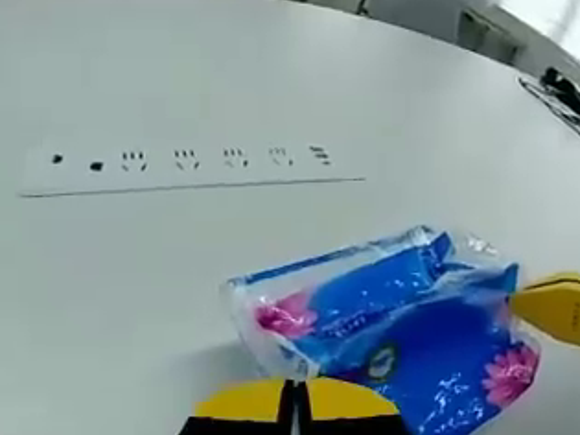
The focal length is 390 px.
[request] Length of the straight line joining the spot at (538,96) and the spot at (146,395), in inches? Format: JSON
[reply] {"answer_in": 49.9}
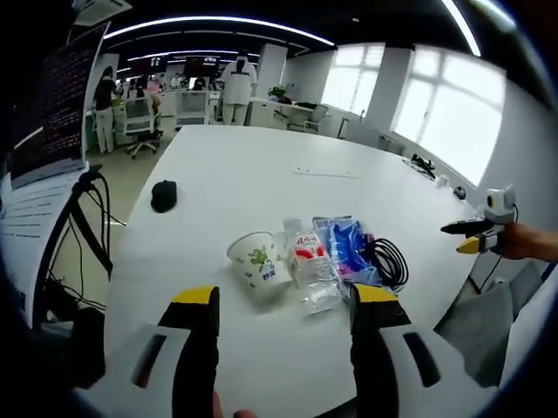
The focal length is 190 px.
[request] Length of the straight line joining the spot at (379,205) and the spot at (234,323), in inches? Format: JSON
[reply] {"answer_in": 21.1}
